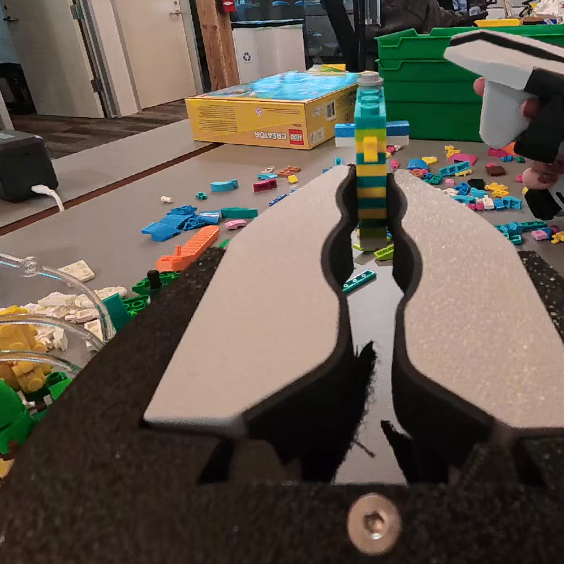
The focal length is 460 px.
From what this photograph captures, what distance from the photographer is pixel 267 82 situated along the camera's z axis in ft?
2.230

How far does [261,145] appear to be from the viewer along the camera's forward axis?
59.9cm

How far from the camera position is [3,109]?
373.3 centimetres

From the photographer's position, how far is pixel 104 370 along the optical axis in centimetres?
8.0

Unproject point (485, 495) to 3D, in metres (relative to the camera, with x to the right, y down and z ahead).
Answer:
(0.024, 0.024, 0.053)

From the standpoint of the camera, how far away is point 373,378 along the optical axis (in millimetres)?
227

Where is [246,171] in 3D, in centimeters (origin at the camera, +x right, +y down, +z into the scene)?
(-3.4, -13.1, 52.0)

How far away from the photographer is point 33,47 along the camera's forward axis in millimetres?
4488

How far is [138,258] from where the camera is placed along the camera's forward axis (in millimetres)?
369

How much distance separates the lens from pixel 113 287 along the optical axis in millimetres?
324

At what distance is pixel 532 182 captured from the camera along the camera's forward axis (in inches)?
11.47
